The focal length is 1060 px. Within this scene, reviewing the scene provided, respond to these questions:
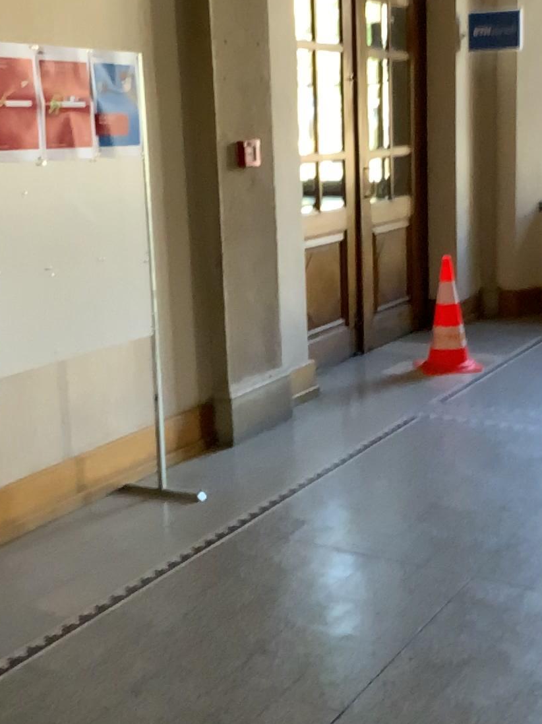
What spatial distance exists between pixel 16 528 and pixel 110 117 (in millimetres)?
1725

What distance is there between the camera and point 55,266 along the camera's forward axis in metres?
4.14

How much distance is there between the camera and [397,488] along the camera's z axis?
4735 mm

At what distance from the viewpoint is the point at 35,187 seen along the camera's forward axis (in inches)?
157

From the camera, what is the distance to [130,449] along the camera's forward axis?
5034 mm

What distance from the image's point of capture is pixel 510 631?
340 centimetres

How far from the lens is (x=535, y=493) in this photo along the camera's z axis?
4.61m

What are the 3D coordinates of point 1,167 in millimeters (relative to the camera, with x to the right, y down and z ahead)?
(-970, -704, 3829)

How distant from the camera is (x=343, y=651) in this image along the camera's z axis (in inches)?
131

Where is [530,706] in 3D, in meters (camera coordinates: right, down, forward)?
(0.72, 0.95, 2.96)

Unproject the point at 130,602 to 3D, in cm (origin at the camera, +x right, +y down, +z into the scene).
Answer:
(-49, 83, 375)

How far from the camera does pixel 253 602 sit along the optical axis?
3710mm

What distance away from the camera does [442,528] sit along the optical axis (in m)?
4.27
